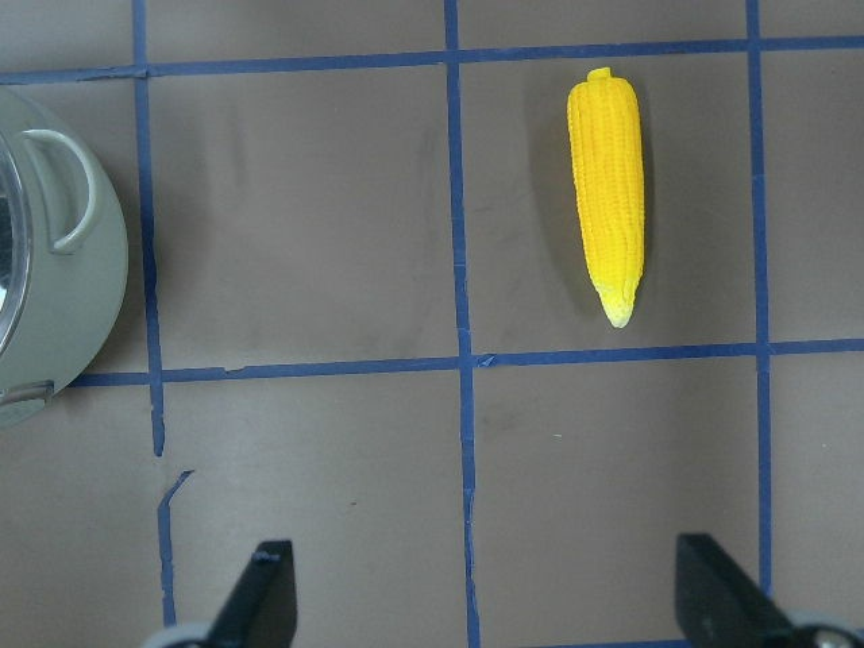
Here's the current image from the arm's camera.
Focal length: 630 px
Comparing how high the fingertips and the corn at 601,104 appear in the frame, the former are lower.
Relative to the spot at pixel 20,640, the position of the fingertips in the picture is higher.
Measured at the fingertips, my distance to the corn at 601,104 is 14.6 in.
